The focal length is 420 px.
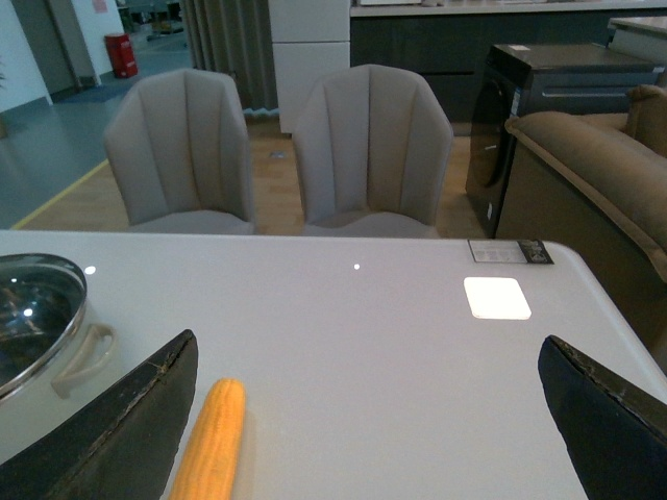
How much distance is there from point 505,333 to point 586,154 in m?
0.887

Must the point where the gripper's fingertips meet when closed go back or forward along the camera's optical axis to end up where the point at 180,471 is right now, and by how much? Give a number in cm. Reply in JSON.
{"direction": "forward", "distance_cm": 26.8}

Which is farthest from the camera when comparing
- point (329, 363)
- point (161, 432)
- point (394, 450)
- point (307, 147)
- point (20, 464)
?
point (307, 147)

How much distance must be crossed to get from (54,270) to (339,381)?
350 mm

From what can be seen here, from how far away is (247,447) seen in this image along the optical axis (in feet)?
1.401

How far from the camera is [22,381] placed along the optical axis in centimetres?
32.8

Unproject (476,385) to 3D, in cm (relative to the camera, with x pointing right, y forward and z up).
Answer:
(17.6, 50.8, -16.1)

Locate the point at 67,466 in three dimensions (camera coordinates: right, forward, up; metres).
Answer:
(-0.039, 0.061, -0.031)

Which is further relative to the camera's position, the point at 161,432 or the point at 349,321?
the point at 349,321

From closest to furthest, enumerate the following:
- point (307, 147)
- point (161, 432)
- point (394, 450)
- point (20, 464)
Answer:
1. point (20, 464)
2. point (161, 432)
3. point (394, 450)
4. point (307, 147)

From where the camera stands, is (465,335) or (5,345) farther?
(465,335)

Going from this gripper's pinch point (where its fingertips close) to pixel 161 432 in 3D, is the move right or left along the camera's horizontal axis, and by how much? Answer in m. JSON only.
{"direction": "left", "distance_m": 0.042}

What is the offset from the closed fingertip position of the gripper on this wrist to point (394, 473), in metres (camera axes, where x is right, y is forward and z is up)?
(0.053, 0.313, -0.197)

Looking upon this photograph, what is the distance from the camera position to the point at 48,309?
0.464 m

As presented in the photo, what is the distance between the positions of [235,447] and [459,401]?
0.260 meters

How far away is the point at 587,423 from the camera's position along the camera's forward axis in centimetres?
8.4

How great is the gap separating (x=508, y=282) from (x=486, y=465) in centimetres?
33.8

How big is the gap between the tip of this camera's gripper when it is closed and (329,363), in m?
0.455

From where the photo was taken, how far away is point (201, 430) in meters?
0.397

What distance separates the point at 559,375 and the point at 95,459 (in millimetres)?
92

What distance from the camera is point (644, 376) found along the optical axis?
521 millimetres

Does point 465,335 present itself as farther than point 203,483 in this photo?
Yes

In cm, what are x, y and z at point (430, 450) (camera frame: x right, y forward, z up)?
(10.3, 43.6, -20.7)

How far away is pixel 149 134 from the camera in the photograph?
125.7cm

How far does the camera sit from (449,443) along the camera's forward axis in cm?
44.3

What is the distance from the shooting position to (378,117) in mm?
1202

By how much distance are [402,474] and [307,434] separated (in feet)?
0.345
